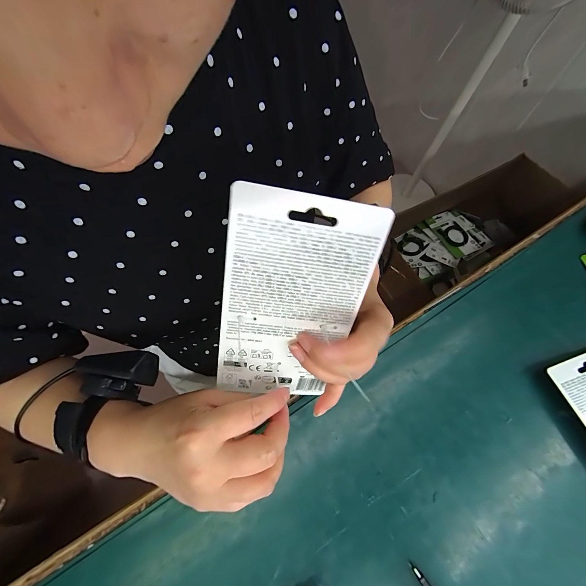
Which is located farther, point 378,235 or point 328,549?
point 328,549

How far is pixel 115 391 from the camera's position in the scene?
9.28 inches

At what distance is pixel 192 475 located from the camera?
0.596 feet

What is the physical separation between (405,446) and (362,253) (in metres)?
0.23

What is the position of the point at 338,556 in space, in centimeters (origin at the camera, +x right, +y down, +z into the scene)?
(4.2, 24.6, 25.8)

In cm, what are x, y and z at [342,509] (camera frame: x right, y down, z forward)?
(4.9, 21.3, 27.2)

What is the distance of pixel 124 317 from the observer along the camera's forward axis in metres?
0.26

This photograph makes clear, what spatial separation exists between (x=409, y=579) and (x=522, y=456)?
0.547ft

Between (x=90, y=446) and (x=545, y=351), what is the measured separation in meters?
0.49

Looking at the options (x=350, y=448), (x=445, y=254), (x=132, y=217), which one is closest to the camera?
(x=132, y=217)

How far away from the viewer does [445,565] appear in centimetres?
25.4

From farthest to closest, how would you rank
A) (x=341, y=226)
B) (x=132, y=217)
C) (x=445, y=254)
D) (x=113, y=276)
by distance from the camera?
1. (x=445, y=254)
2. (x=113, y=276)
3. (x=132, y=217)
4. (x=341, y=226)

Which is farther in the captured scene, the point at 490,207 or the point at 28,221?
the point at 490,207

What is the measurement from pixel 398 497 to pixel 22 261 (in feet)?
1.26

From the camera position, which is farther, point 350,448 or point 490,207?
point 490,207

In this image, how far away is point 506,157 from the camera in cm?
91.0

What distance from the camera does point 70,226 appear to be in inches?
7.59

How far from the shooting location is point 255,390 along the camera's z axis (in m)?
0.25

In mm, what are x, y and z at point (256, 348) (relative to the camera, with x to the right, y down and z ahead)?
(-29, 45, 222)

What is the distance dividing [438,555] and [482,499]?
0.07 meters

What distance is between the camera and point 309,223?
16.9 centimetres

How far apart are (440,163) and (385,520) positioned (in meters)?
1.34

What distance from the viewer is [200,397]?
21.5 cm
